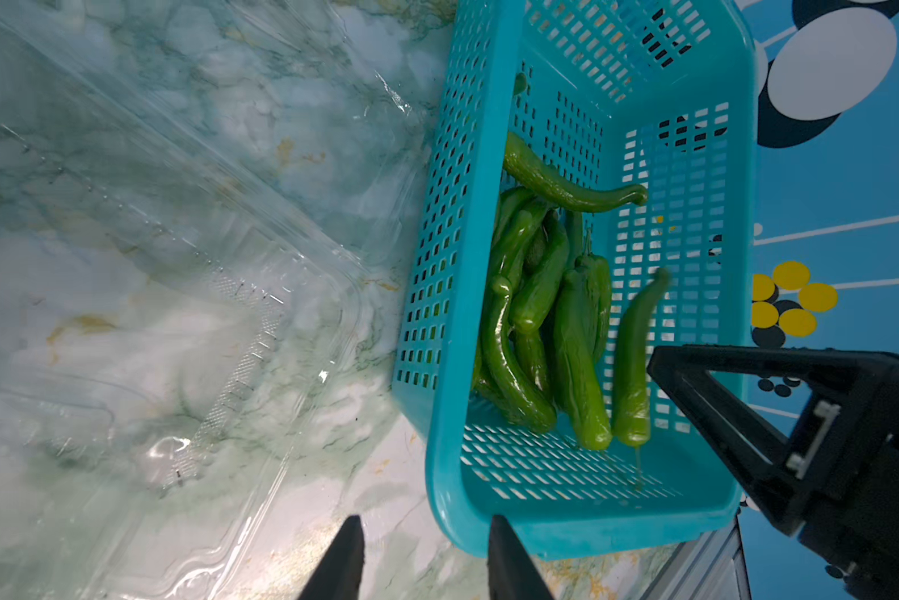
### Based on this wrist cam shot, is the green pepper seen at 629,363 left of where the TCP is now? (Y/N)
N

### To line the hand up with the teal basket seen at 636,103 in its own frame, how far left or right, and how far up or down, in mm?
Aligning the claw with the teal basket seen at 636,103 in the end effector's frame takes 204 mm to the right and 96 mm up.

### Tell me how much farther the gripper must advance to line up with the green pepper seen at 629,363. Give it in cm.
The green pepper seen at 629,363: 12.8 cm.

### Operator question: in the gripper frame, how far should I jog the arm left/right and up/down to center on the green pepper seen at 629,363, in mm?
In the gripper's frame, pointing the fingers straight at the green pepper seen at 629,363 calls for a shift of 124 mm to the right and 35 mm down.

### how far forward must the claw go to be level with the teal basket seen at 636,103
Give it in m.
About 0.340 m along the axis.

